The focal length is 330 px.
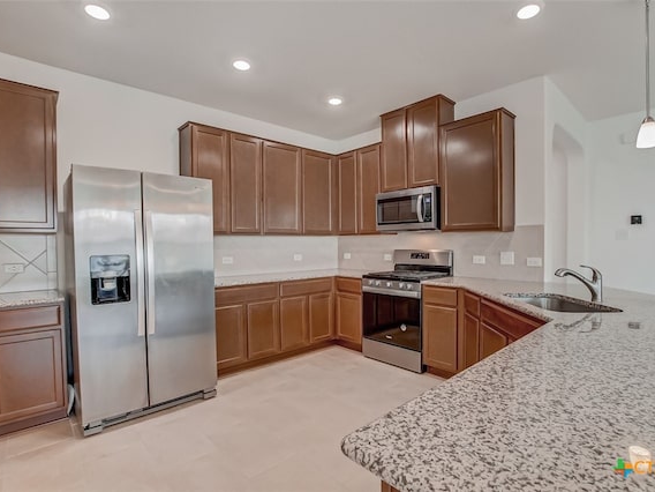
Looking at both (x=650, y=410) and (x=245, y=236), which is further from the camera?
(x=245, y=236)

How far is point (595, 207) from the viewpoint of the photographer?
3.99m

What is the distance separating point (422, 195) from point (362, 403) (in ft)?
6.76

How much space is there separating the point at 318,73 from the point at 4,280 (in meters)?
3.04

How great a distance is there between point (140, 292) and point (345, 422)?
180 centimetres

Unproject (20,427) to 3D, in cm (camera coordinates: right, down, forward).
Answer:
(-213, 126, 243)

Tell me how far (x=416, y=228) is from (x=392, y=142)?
3.42ft

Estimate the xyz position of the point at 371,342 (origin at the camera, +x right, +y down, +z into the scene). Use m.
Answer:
(0.50, 1.07, 3.68)

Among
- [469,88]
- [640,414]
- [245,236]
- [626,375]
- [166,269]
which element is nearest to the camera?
[640,414]

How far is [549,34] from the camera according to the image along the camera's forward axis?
91.5 inches

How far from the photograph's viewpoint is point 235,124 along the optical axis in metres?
3.94

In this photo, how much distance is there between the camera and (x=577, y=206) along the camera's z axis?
4.05m

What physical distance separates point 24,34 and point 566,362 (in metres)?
3.72

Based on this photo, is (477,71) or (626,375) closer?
(626,375)

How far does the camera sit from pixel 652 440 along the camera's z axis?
58 cm

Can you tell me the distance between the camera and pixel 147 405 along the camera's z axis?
2.59 meters

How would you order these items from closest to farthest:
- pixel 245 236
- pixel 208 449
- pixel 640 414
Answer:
pixel 640 414 → pixel 208 449 → pixel 245 236

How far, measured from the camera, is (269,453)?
6.90 feet

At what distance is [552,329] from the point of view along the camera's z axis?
1378 mm

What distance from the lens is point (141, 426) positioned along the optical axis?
2474mm

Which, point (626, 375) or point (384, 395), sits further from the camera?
point (384, 395)

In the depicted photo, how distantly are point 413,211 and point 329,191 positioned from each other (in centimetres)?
136

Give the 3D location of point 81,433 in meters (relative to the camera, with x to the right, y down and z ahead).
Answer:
(-1.69, 1.29, 2.39)
